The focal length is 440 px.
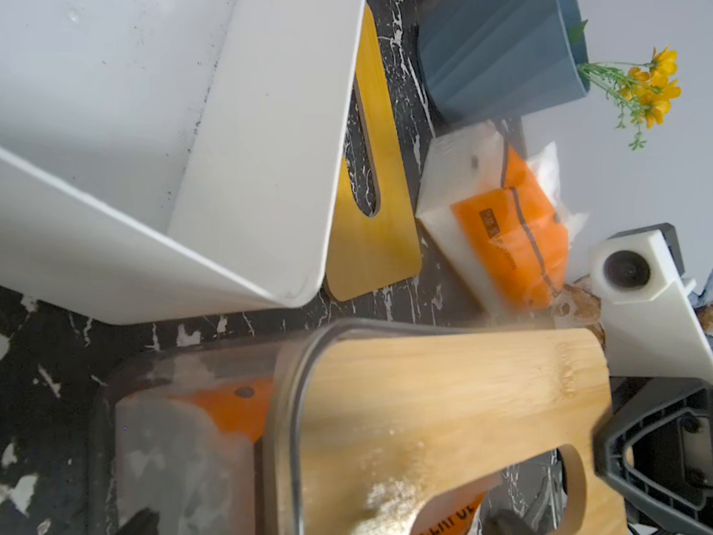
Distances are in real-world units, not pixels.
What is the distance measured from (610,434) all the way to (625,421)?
0.015 meters

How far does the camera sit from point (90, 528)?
0.140 m

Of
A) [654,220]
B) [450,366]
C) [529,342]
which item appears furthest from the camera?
[654,220]

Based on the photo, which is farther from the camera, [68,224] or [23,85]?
[23,85]

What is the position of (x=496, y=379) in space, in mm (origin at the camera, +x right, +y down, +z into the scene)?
(48, 36, 152)

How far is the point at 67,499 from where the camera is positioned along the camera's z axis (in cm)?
13.6

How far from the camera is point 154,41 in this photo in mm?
192

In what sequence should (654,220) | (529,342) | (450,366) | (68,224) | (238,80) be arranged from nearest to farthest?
(68,224), (450,366), (529,342), (238,80), (654,220)

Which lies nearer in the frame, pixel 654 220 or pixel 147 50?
pixel 147 50

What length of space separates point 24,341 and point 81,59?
0.102 metres

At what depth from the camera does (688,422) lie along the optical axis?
0.769ft

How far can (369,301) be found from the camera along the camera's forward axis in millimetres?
296

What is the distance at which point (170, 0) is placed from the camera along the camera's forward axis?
0.202 m

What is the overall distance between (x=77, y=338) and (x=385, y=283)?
204 mm

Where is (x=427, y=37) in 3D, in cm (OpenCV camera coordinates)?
(6.3, -19.6, 41.4)

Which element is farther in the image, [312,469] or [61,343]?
[61,343]

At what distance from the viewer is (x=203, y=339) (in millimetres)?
188

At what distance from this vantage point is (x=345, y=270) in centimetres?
27.7

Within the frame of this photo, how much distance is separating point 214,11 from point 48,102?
105 mm

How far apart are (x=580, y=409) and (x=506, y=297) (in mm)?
224

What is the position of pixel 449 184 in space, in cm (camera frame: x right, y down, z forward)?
(7.4, -6.2, 36.2)

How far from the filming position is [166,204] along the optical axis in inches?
7.20

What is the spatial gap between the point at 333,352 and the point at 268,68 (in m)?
0.128
